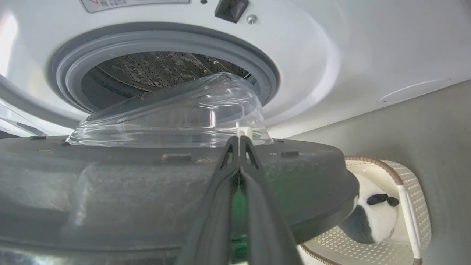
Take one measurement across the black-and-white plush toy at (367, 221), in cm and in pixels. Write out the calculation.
Real size ≈ 13.2 cm
Opposite edges: (361, 243), (378, 187)
Size in the image = √((378 - 361)² + (243 - 187)²) = 59 px
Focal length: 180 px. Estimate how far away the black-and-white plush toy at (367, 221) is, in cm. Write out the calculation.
Depth = focal length × real size / size in the image = 180 × 13.2 / 59 = 40.3 cm
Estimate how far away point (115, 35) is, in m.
0.16
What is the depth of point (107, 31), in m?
0.15
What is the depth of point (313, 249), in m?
0.46
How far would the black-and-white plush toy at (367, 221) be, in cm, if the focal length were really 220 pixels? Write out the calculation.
Depth = focal length × real size / size in the image = 220 × 13.2 / 59 = 49.2 cm
